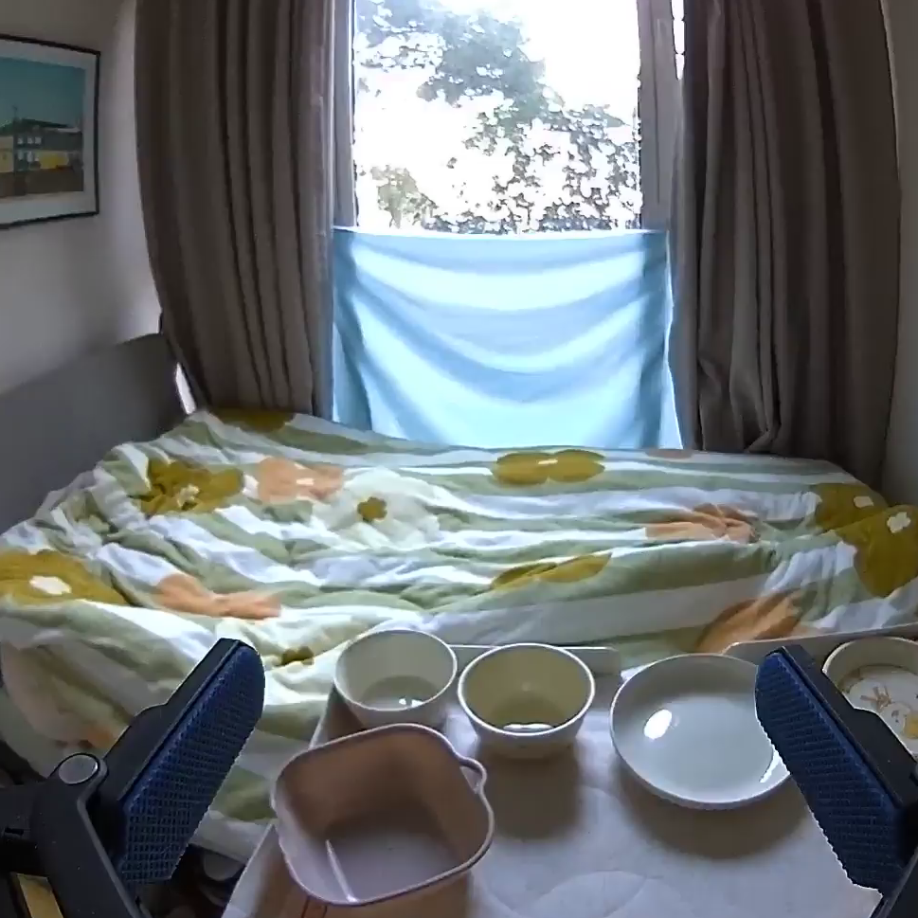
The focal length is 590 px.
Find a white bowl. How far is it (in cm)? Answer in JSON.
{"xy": [525, 696], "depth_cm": 51.9}
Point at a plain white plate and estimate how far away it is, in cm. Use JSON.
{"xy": [689, 735], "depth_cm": 47.7}
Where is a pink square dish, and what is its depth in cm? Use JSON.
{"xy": [383, 812], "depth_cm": 41.1}
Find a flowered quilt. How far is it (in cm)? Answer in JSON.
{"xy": [283, 534], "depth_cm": 115.1}
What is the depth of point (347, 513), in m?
1.234
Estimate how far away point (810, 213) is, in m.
1.301
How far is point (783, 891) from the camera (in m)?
0.317
